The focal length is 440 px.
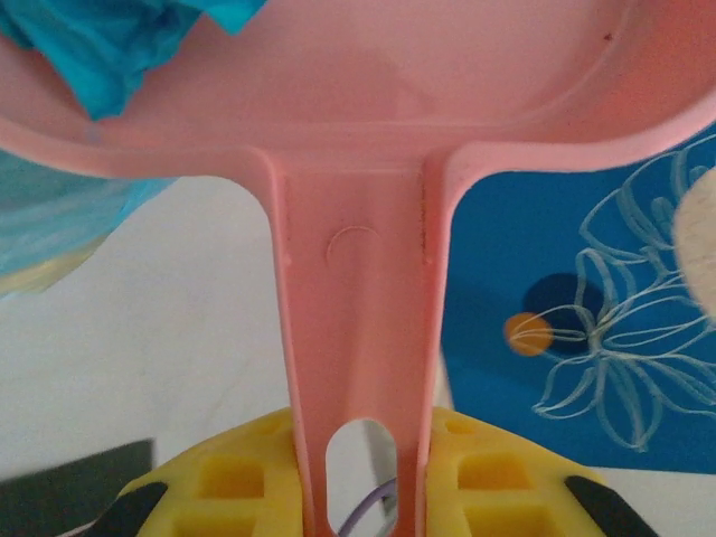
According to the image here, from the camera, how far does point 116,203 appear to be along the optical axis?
13.4cm

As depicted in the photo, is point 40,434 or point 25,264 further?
point 40,434

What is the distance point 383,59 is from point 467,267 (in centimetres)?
57.0

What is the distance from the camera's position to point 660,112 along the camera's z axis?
7.3 centimetres

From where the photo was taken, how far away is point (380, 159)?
0.220 feet

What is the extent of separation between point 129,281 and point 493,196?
461mm

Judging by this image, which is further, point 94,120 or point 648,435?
point 648,435

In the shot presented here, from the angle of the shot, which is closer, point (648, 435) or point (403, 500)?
point (403, 500)

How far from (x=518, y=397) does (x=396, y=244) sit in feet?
2.07

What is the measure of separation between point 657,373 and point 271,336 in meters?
0.48

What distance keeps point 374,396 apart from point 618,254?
56.4 cm

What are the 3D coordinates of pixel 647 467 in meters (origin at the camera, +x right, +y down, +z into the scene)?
(0.368, 0.254, 0.555)

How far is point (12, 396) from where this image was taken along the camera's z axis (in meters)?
0.33

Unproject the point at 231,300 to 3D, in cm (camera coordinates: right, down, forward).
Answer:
(-14.9, 3.8, 51.5)

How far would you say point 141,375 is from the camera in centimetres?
41.1

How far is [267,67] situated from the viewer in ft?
0.30

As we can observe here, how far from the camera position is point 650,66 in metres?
0.08

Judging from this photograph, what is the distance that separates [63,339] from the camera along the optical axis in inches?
14.24

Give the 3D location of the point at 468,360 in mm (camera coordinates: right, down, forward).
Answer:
(164, 139, 659)

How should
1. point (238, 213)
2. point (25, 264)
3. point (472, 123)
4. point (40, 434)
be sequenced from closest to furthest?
point (472, 123) → point (25, 264) → point (40, 434) → point (238, 213)

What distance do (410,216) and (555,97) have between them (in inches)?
2.00

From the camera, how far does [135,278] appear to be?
16.63 inches

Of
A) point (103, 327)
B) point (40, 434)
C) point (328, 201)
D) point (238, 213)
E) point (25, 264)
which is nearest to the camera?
point (328, 201)
